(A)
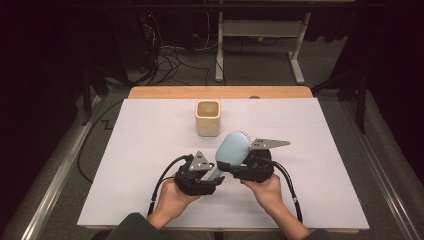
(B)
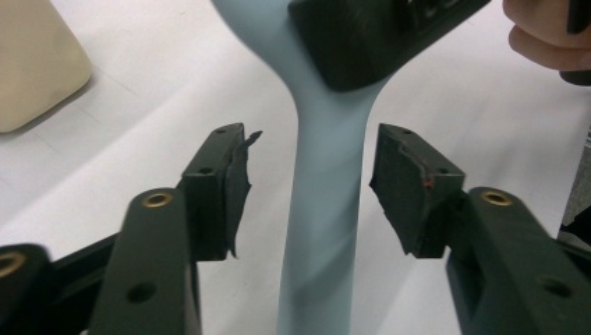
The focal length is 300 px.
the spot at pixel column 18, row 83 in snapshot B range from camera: 17.0 cm
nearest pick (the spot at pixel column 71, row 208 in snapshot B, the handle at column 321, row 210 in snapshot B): the handle at column 321, row 210 in snapshot B
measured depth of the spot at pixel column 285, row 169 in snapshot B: 18.6 cm
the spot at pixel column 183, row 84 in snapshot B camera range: 21.5 cm
